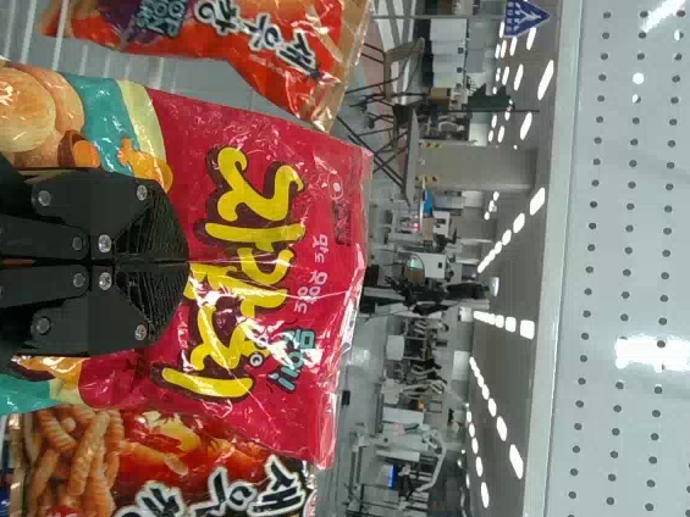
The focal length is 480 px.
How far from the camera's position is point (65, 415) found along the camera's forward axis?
31.1 cm

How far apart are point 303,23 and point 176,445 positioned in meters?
0.31

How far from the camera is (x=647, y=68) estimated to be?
0.35 meters

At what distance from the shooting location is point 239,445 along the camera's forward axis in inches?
13.17

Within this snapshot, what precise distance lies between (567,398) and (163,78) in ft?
1.39

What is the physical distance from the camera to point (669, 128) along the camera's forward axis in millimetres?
342

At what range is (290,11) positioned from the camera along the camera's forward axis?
0.35 m

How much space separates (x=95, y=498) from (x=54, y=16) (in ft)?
1.07

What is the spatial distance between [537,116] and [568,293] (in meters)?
6.43

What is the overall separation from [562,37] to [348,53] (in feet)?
0.53

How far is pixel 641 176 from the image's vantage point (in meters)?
0.34

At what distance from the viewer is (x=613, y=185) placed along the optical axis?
1.134 ft

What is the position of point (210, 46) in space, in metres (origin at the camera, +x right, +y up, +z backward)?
(-0.093, 0.148, -0.334)

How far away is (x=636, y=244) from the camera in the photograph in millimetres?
339

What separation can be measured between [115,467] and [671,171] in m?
0.43

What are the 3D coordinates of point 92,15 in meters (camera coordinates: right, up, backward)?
(-0.175, 0.169, -0.332)

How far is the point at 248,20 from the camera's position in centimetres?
33.8

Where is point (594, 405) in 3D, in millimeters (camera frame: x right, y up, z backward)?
(176, -105, -336)
